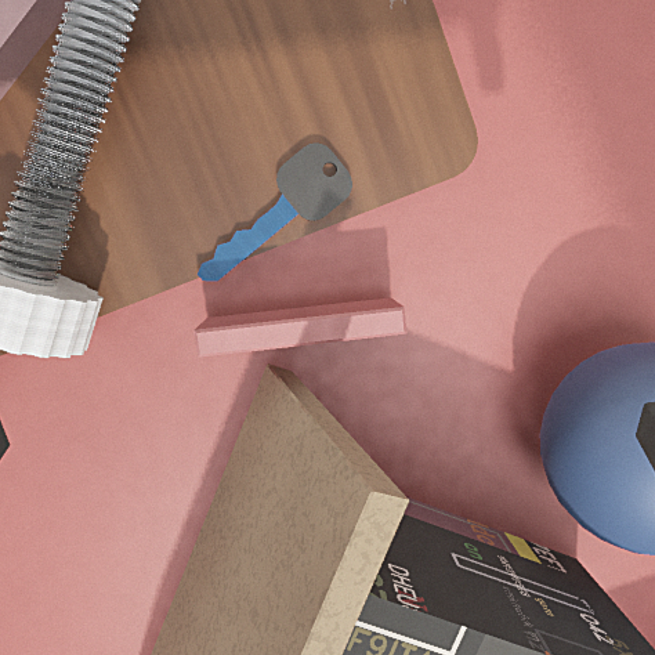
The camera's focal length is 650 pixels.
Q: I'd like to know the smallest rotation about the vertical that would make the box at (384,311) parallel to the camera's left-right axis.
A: 6 deg
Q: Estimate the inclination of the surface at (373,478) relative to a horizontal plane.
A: 90 deg
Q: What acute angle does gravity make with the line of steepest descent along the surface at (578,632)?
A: 0 deg
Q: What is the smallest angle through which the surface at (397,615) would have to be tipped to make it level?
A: 0 deg
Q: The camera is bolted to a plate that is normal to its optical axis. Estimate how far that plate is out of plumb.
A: 82 deg
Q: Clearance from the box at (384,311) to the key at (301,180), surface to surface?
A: 1.0 centimeters
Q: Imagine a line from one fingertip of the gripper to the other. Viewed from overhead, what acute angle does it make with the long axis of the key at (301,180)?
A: 38 deg
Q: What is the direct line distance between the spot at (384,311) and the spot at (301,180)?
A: 4.5 centimeters
